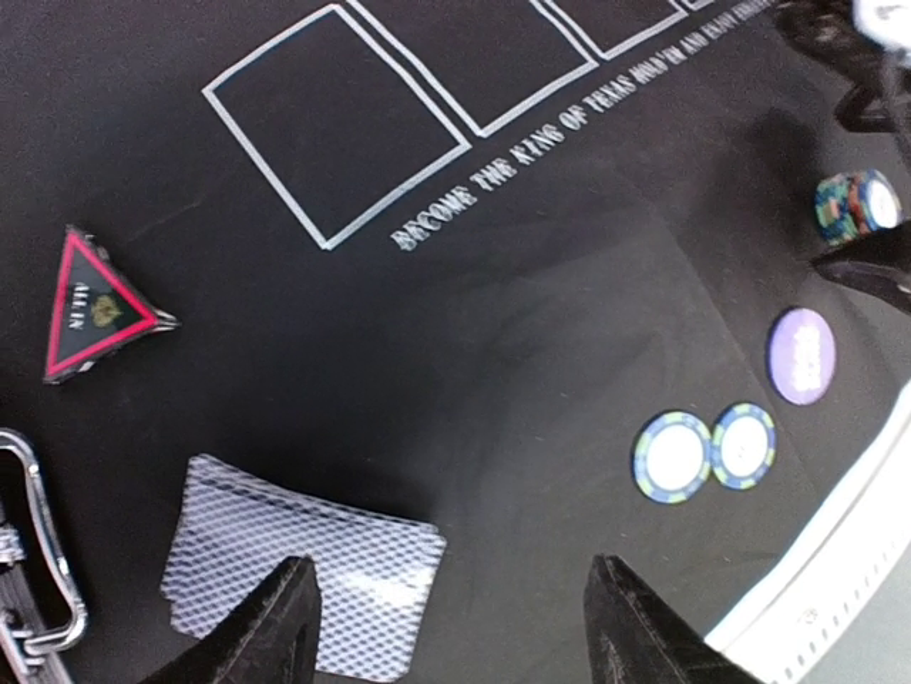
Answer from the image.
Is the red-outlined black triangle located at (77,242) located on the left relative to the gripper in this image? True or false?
true
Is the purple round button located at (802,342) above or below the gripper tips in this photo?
above
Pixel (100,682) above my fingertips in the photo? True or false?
false
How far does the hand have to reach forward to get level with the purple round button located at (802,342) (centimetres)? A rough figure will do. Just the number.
11
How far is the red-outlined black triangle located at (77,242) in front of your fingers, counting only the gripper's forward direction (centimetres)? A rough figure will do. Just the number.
9
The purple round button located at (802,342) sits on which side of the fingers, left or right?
right
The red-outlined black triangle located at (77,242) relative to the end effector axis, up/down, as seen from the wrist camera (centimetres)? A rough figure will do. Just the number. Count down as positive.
-5
